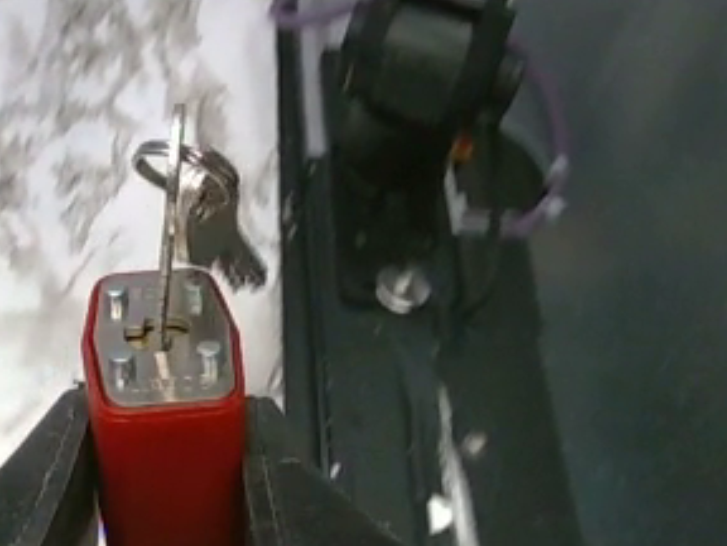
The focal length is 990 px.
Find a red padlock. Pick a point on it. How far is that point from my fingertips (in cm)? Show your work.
Where the fingertips would meet: at (173, 422), depth ≈ 14.9 cm
Red padlock: at (162, 398), depth ≈ 11.3 cm
Forward = object depth - fingertip depth = 11.3 - 14.9 = -3.6 cm
Right of the fingertips ≈ 0.0 cm
Down from the fingertips ≈ -0.7 cm
Total distance = sqrt(forward^2 + right^2 + down^2) = sqrt((-3.6)^2 + 0.0^2 + (-0.7)^2) = 3.7 cm
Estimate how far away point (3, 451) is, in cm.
48.0
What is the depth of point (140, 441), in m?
0.113
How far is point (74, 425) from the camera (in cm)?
12.7
